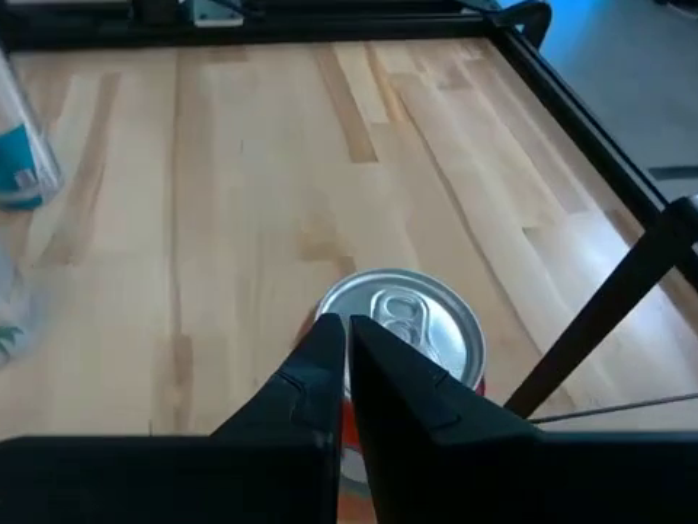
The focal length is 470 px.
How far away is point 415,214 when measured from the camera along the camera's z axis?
35.9cm

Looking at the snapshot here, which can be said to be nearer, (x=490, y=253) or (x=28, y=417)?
(x=28, y=417)

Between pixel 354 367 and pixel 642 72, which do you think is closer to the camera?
pixel 354 367

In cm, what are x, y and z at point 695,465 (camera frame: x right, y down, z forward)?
(2.5, 1.5, 3.7)

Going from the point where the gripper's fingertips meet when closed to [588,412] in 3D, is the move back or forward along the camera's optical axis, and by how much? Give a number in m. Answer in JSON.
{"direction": "forward", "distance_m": 0.117}

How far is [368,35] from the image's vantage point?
52.1 centimetres

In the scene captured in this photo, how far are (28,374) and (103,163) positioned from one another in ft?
0.59

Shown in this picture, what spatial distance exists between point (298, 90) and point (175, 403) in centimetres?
31.6

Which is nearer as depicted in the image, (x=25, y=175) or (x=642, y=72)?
(x=25, y=175)

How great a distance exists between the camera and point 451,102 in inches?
18.14

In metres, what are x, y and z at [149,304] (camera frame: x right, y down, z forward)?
(-0.124, 0.026, 0.284)

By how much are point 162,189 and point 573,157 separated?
0.34 m

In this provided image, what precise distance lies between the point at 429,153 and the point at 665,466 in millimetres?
389

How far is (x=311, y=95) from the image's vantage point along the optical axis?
1.462 ft

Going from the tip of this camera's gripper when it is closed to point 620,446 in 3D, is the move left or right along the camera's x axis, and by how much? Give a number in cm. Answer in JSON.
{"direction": "right", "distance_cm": 1.8}

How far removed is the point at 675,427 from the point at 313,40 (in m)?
0.46

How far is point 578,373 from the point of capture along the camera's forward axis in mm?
290

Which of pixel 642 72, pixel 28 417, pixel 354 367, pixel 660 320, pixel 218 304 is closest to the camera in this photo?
pixel 354 367

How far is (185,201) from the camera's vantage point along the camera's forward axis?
1.121 ft

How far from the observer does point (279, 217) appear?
0.34 m

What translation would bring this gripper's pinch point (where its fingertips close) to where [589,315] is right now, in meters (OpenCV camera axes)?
(0.069, -0.002, 0.036)

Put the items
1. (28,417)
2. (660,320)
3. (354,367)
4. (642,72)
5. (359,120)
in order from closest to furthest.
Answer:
(354,367), (28,417), (660,320), (359,120), (642,72)

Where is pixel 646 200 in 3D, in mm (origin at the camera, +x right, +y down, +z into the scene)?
(225, -47, 375)

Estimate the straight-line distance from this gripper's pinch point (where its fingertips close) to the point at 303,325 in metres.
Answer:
0.18

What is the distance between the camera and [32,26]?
0.43 metres

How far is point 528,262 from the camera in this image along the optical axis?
1.119 feet

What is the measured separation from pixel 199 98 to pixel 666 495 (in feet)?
1.49
